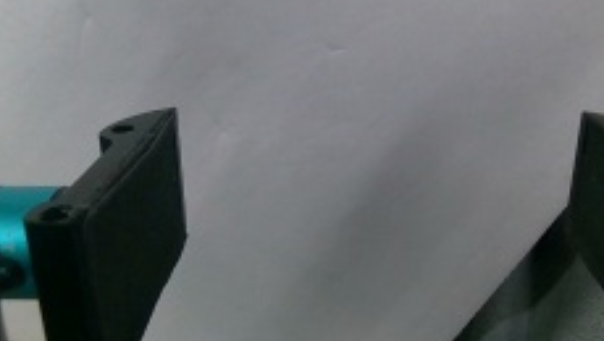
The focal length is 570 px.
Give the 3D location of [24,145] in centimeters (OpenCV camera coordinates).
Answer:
(-7.8, -0.7, 16.3)

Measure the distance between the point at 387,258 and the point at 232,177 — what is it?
49 millimetres

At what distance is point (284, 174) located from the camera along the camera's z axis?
156mm

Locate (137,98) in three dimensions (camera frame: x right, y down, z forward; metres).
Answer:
(-0.044, -0.020, 0.154)

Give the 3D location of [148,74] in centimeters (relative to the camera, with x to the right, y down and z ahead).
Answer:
(-4.1, -2.6, 15.2)

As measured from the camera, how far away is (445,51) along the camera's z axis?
14.0 cm

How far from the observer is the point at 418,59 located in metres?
0.142

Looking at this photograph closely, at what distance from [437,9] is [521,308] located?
0.291 ft

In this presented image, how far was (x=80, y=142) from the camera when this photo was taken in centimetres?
16.1

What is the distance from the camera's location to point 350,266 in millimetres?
163

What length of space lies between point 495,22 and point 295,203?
0.071 metres

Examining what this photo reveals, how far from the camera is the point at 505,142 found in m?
0.146

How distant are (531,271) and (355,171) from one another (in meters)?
0.057

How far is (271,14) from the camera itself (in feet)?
0.467

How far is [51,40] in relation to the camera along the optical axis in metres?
0.152

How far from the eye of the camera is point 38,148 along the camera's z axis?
16.2cm

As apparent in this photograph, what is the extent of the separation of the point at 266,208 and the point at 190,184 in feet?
0.073

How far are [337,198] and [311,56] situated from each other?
0.039 m
